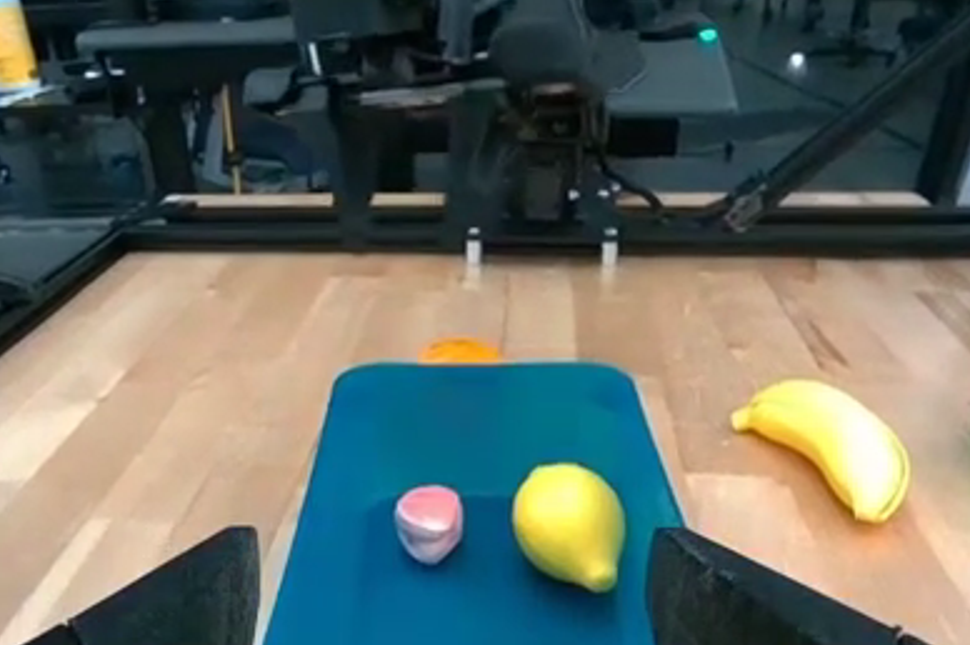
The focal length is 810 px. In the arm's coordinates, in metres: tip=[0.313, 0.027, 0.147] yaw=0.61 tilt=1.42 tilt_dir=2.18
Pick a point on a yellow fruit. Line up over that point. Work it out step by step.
Yellow fruit: pixel (568, 526)
Going straight down, the gripper lands: below the image
Error right in the image ≈ 0.055 m
Error up in the image ≈ 0.166 m
Image right, in the arm's axes = (cos(yaw), sin(yaw)) = (cos(0.61), sin(0.61)) = (0.820, 0.573)
Image up, in the arm's axes = (-sin(yaw), cos(yaw)) = (-0.573, 0.820)
Move = error right × image right + error up × image up = 0.055 × (0.820, 0.573) + 0.166 × (-0.573, 0.820) = (-0.050, 0.168) m
Target = tip + move = (0.313, 0.027) + (-0.050, 0.168) = (0.263, 0.195) m
Distance to move = √((-0.050)² + 0.168²) = 0.175 m
Lined up already (within 0.02 m)? 0.175 ≥ 0.02, so no
